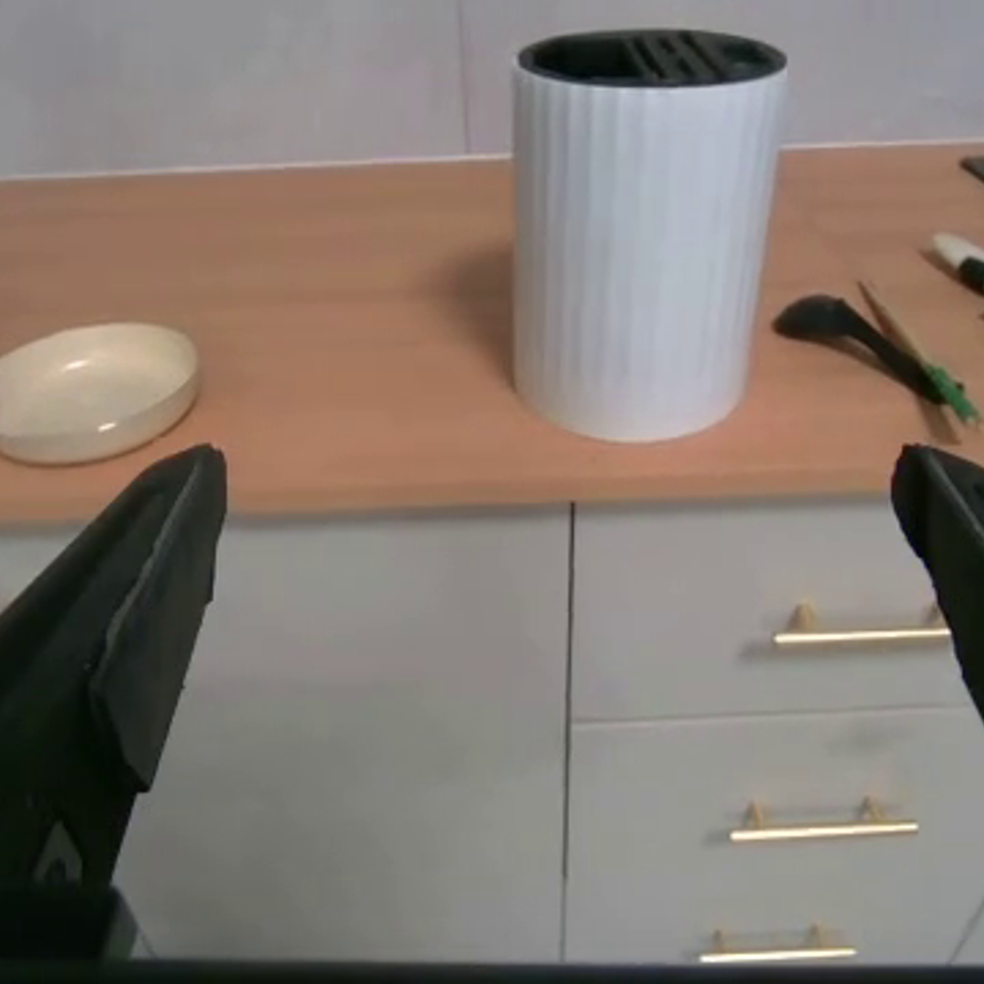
<question>Starting from the middle of the photo, should the arm slide right or left to touch the handle?</question>
<answer>right</answer>
<question>Suppose the left side of the image were blacked out. Would the shallow cream dish at <80, 394> be hidden?</question>
<answer>yes</answer>
<question>After a vertical flip of this frame, where would the handle appear: left or right?</question>
<answer>right</answer>
